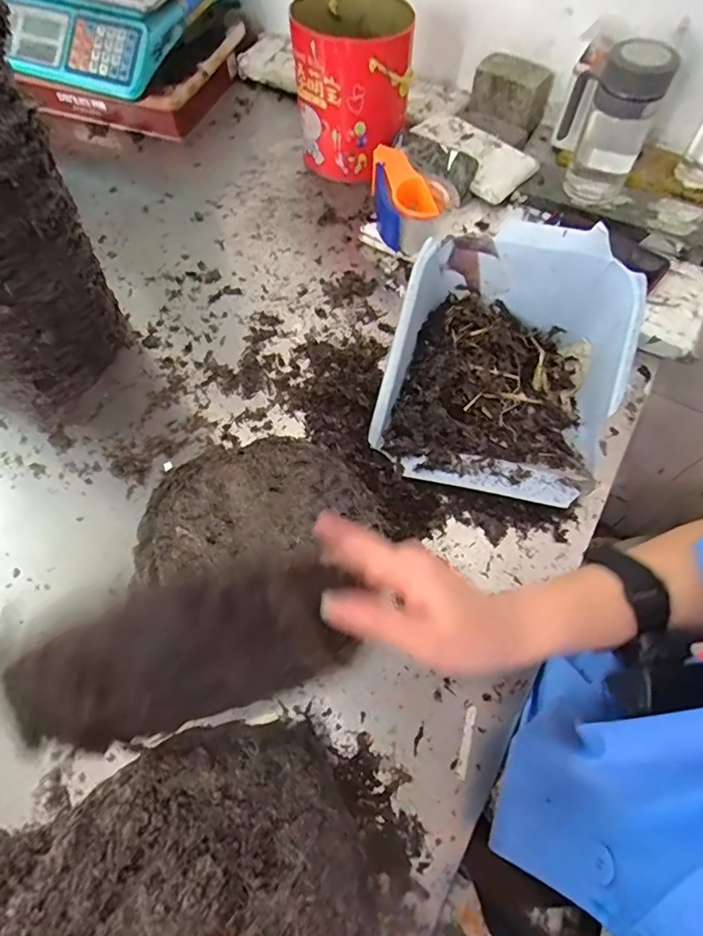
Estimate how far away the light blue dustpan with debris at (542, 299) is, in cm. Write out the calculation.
Endpoints: (544, 225), (478, 492)
Real size ~ 29.3 cm
Apparent size = sqrt((544 - 478)**2 + (492 - 225)**2) = 275 px
Focal length ~ 500 px
Depth = focal length * real size / apparent size = 500 * 29.3 / 275 = 53.3 cm
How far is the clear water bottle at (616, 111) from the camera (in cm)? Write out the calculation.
Endpoints: (647, 38), (573, 202)
Real size ~ 23.6 cm
Apparent size = sqrt((647 - 573)**2 + (202 - 38)**2) = 180 px
Depth = focal length * real size / apparent size = 500 * 23.6 / 180 = 65.6 cm
